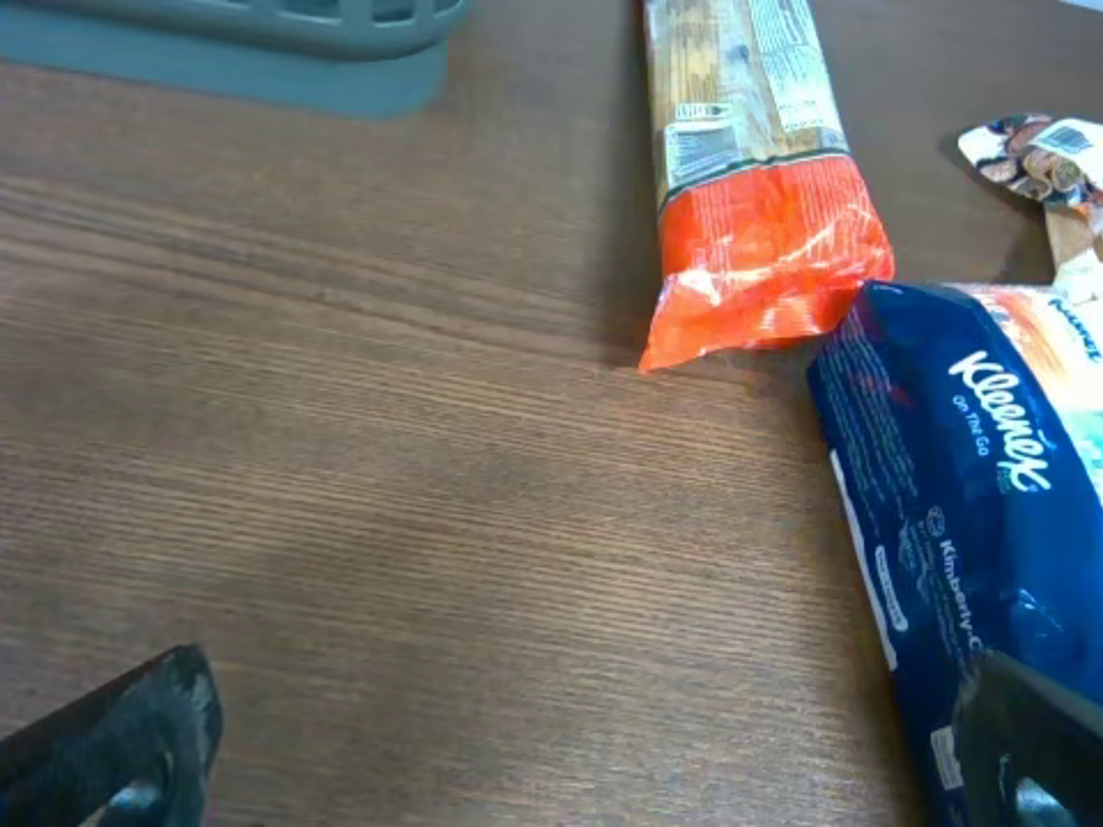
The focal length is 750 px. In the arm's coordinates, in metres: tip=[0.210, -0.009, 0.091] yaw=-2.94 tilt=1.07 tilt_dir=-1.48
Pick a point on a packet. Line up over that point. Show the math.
Packet: at (775, 242)
Going straight down, the gripper lands at: (502, 806)
Gap right in the image ≈ 0.068 m
Gap up in the image ≈ 0.154 m
Image right, in the arm's axes = (cos(yaw), sin(yaw)) = (cos(-2.94), sin(-2.94)) = (-0.980, -0.200)
Image up, in the arm's axes = (-sin(yaw), cos(yaw)) = (0.200, -0.980)
Move = gap right · image right + gap up · image up = 0.068 · (-0.980, -0.200) + 0.154 · (0.200, -0.980) = (-0.036, -0.165) m
Target = tip + move = (0.210, -0.009) + (-0.036, -0.165) = (0.174, -0.174) m
Distance to move = √((-0.036)² + (-0.165)²) = 0.169 m
Lined up before moving (within 0.02 m)? 0.169 ≥ 0.02, so no
